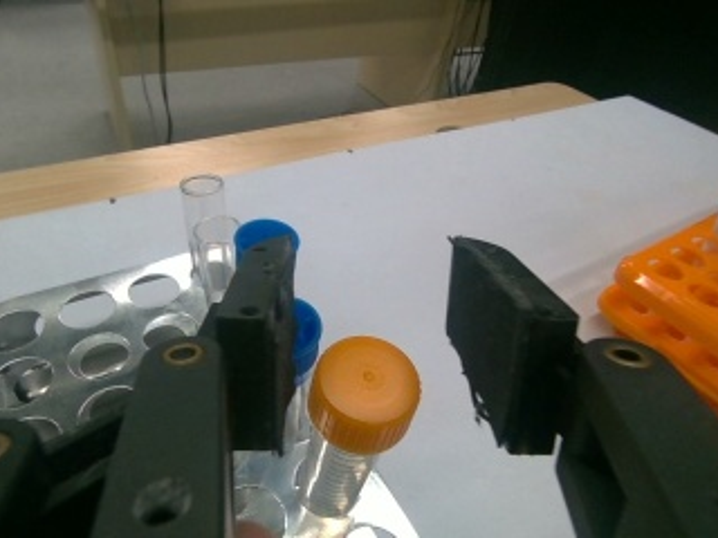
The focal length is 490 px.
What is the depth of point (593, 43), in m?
1.258
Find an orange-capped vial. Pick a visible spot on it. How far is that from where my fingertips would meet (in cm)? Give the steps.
Where the fingertips would meet: at (364, 301), depth ≈ 11.4 cm
Orange-capped vial: at (364, 388), depth ≈ 8.8 cm
Forward = object depth − fingertip depth = 8.8 − 11.4 = -2.6 cm
Right of the fingertips ≈ -0.2 cm
Down from the fingertips ≈ 1.4 cm
Total distance = √(forward² + right² + down²) = √((-2.6)² + (-0.2)² + 1.4²) = 3.0 cm
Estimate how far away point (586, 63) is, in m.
1.287
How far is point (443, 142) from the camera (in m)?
0.455
